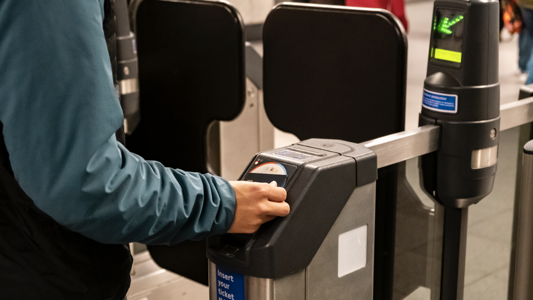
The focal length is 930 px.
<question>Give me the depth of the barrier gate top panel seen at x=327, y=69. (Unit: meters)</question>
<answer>2.430 m</answer>
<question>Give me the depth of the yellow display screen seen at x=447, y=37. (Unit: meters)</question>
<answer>1.885 m</answer>
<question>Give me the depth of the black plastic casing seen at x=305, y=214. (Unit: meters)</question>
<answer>1.568 m</answer>
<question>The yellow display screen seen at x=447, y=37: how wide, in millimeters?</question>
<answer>62 mm</answer>
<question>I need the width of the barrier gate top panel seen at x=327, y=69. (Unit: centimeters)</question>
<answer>36.3 cm</answer>
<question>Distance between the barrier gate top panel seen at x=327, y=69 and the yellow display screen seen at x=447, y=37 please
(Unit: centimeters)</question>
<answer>58.3 cm</answer>
